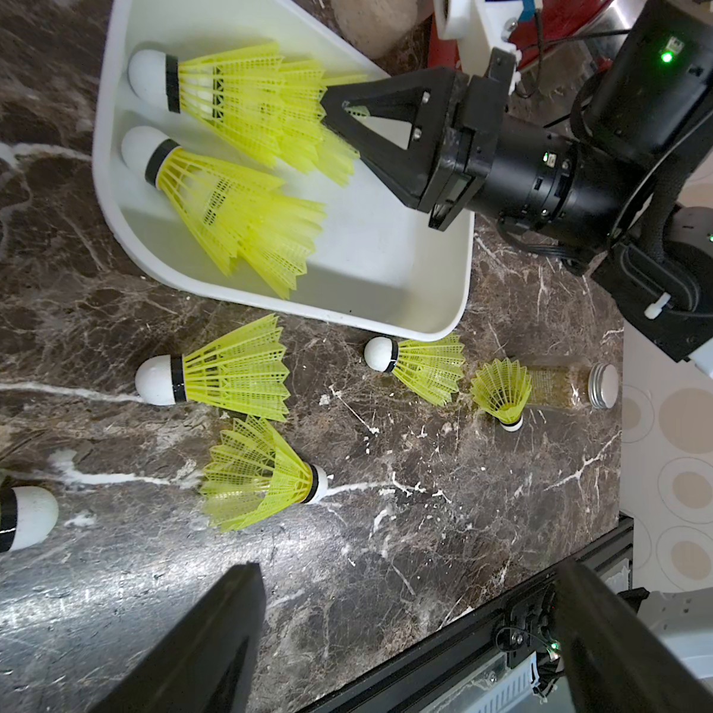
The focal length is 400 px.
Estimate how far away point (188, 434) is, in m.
0.248
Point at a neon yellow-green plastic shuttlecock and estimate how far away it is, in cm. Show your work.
Location: (256, 479)
Endpoints: (238, 421), (272, 514)
Apparent size = √((272 − 238)² + (514 − 421)²) = 99 px
True size ≈ 6.2 cm
Depth = focal length × true size ÷ apparent size = 400 × 6.2 ÷ 99 = 25.1 cm
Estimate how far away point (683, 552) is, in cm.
69.6
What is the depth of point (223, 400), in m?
0.230
